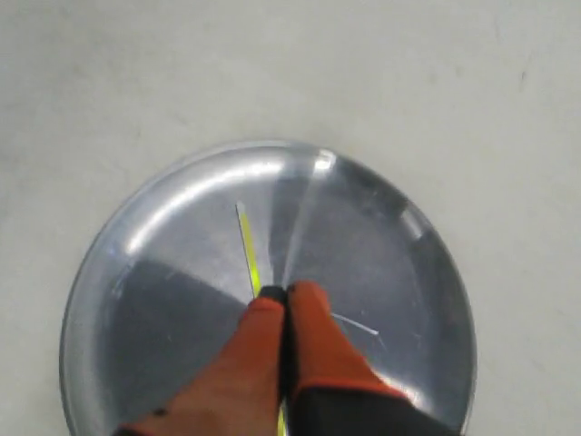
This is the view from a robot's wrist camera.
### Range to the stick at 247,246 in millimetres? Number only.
323

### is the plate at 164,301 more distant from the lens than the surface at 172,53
nope

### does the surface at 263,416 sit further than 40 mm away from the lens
yep

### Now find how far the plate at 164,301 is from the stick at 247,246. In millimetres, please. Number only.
67

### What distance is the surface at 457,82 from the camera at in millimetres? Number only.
397

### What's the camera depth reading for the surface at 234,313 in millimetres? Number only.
305

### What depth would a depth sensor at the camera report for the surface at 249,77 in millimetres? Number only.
386

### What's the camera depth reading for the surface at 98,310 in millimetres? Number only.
295

